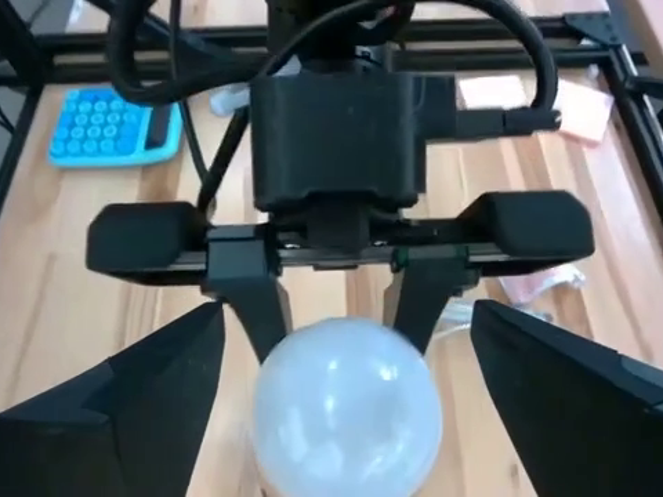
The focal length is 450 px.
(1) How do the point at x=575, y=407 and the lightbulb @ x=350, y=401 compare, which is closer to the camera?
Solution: I'd say the point at x=575, y=407.
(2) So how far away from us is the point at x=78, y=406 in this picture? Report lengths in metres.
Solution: Roughly 0.059 metres from the viewpoint.
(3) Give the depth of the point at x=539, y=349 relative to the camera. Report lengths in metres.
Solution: 0.082 metres or so.
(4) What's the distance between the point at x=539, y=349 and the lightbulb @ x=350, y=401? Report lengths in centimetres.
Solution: I get 6.2 centimetres.
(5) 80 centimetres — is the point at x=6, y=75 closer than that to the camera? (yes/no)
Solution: yes
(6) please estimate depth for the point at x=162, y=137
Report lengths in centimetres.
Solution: Around 51.3 centimetres.
